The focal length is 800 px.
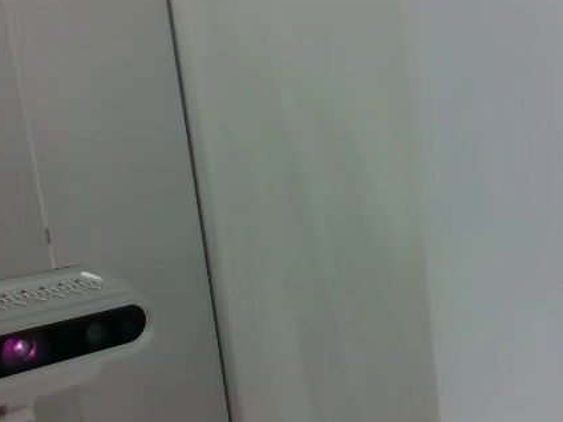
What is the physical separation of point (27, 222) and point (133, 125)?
0.308 meters

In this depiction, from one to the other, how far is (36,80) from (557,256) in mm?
1384

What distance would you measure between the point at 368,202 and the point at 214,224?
0.668 m

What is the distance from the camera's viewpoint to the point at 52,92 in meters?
1.714

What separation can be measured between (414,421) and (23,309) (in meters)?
0.888

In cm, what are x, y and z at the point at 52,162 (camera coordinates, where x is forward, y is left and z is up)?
(173.2, 48.3, 10.1)

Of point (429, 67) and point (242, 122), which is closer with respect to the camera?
point (429, 67)

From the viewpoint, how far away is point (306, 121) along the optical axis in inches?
49.11

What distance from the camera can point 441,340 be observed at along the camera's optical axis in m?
0.713

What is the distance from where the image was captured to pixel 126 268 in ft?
5.812

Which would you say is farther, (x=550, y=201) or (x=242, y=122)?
(x=242, y=122)

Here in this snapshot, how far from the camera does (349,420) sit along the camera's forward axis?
1.294 metres

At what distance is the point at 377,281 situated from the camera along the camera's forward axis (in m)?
1.122

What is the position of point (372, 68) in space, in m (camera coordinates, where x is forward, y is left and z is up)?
(1.041, -0.117, 0.183)

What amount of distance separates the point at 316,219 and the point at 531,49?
74.5 centimetres

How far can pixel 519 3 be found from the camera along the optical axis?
1.807ft

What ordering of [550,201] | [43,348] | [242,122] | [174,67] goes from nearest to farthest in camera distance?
1. [43,348]
2. [550,201]
3. [242,122]
4. [174,67]

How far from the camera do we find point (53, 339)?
28.7 centimetres

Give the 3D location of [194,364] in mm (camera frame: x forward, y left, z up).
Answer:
(1828, 198, -350)

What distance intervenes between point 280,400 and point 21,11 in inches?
37.25

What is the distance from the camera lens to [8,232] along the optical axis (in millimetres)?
1747

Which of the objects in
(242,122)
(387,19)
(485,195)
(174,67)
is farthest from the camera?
(174,67)
